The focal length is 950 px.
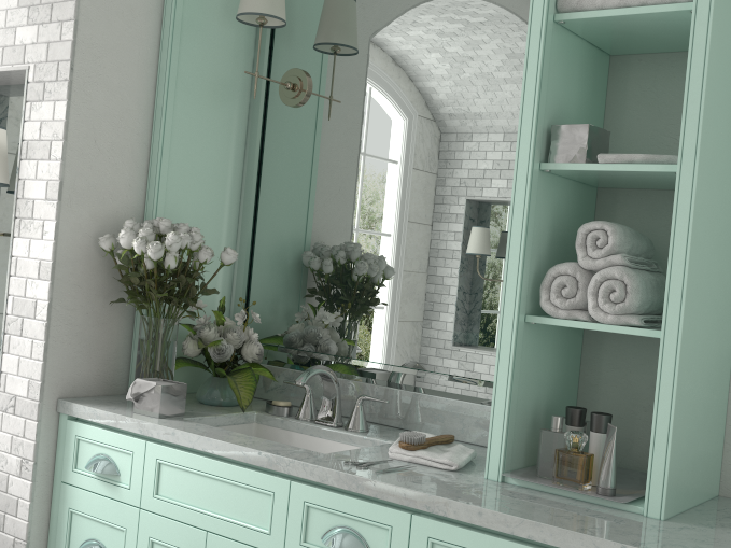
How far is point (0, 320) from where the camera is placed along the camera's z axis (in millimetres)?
3673

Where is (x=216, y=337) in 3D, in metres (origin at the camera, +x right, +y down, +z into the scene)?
(-0.52, 0.22, 3.38)

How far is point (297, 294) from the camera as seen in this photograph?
11.8 feet

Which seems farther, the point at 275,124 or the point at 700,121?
the point at 275,124

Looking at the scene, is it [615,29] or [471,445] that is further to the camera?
[471,445]

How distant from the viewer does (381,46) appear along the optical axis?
3.41 m

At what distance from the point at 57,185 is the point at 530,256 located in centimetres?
161

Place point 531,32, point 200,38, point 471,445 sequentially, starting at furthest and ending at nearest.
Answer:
point 200,38 > point 471,445 > point 531,32

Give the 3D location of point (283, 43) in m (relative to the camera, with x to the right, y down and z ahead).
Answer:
(-0.32, -0.89, 3.70)

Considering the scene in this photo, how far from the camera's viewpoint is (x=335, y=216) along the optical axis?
350 cm

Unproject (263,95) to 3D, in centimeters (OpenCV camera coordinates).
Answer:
(-40, -70, 373)

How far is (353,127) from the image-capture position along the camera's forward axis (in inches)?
137

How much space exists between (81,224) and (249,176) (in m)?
0.73

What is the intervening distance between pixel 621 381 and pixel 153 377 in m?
1.53

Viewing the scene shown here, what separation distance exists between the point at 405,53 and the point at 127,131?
1.02m

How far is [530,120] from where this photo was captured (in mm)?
2550

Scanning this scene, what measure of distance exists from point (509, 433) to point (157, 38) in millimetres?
1939

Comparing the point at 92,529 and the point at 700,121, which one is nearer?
the point at 700,121

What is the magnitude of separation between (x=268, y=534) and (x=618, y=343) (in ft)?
3.80

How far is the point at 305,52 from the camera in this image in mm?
3631

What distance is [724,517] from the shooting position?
2371mm

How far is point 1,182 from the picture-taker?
11.1 feet

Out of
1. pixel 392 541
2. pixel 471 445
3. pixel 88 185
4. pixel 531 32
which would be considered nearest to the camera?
pixel 392 541
